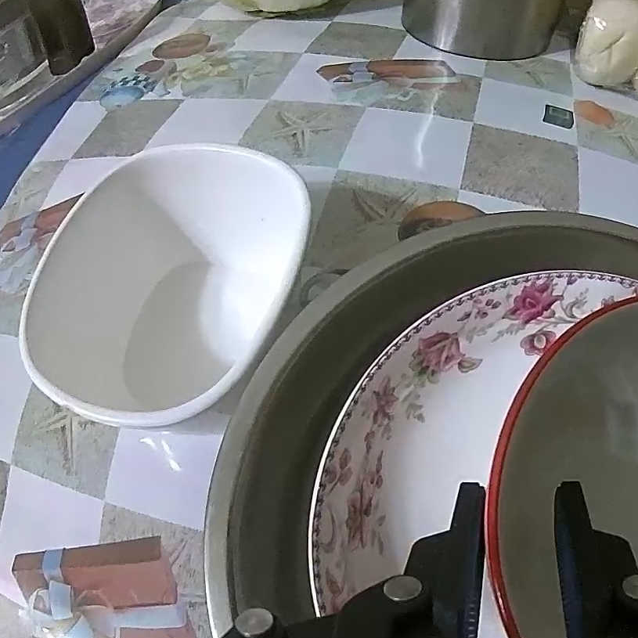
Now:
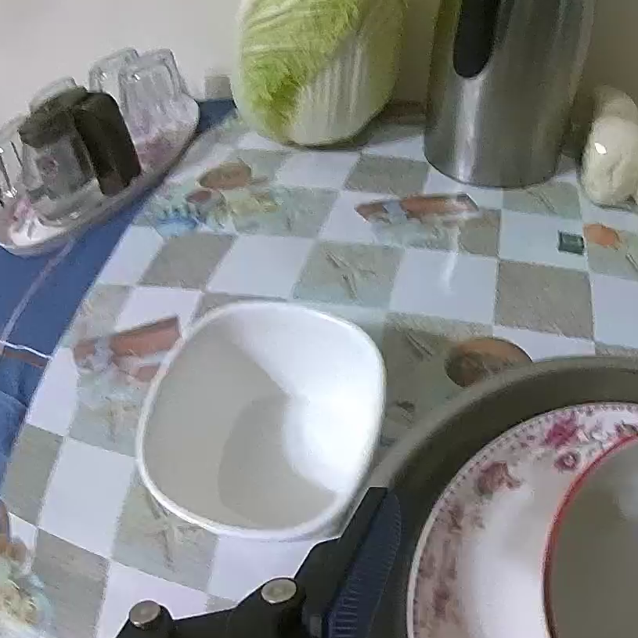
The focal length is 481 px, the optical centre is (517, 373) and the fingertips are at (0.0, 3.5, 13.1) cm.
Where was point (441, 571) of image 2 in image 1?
[361, 474]
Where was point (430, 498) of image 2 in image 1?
[354, 376]
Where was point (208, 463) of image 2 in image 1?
[114, 345]
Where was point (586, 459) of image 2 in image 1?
[563, 342]
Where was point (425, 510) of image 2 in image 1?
[346, 392]
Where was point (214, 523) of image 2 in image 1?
[105, 411]
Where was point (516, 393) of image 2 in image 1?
[477, 247]
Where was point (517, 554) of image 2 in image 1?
[464, 454]
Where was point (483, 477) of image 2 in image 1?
[425, 351]
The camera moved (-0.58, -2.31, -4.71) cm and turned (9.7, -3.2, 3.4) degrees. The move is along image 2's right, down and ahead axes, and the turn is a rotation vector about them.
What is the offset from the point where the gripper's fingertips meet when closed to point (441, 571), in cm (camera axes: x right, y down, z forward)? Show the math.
Match in image 1: (361, 474)
Lens distortion: noticeable, but triangulation still works here
With the camera's turn undone = (361, 474) rotated by (-9.7, 3.2, -3.4) degrees = (392, 569)
Parallax in x = 392 - 441 = -49 px
Pixels from centre = 392 - 517 = -125 px
Depth = (focal length × move right - pixels from centre × move ahead) / parallax = (481 × (-0.58) - (-125) × (-4.71)) / (-49) = (-278.98 - 588.75) / (-49) = -867.73 / (-49) = 17.7 cm
Right of the camera ≈ -3.0 cm
Down from the camera ≈ 7.8 cm
Offset = (right, down, depth) - fingertips = (-3.0, 7.8, 17.7) - (0.0, 3.5, 13.1) = (-3.0, 4.3, 4.6) cm
Between the fingers? no
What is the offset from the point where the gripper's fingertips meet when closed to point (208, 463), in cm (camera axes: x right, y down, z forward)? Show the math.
Match in image 1: (114, 345)
Lens distortion: too large to triangulate
Depth ≈ 21.3 cm
Right of the camera ≈ -16.3 cm
Down from the camera ≈ 4.8 cm
Offset = (right, down, depth) - fingertips = (-16.3, 4.8, 21.3) - (0.0, 3.5, 13.1) = (-16.3, 1.3, 8.2) cm
Between the fingers? no
